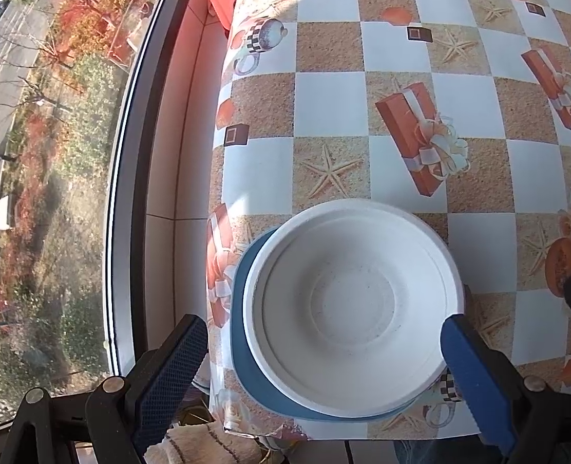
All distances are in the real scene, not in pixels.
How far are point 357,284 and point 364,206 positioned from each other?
68mm

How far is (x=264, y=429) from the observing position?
0.255 meters

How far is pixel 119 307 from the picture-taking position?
28.72 inches

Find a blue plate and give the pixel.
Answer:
(248, 359)

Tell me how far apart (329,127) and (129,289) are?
26.58 inches

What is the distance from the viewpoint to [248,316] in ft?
0.650

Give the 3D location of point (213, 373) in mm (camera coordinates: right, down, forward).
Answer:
(-74, 138, 287)

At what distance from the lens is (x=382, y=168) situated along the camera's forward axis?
0.253 metres

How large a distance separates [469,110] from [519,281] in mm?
160

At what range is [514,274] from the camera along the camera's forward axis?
21.6 centimetres

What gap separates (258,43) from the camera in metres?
0.287

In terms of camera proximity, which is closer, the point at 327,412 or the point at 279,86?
the point at 327,412

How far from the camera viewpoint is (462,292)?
6.84 inches

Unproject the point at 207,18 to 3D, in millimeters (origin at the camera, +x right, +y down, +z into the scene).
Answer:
(-344, -858, 1054)

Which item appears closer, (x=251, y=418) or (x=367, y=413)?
(x=367, y=413)

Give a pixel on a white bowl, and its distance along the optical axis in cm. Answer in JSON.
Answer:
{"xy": [354, 305], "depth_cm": 22.7}

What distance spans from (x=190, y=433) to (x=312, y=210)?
0.476 m

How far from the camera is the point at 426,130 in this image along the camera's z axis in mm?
248
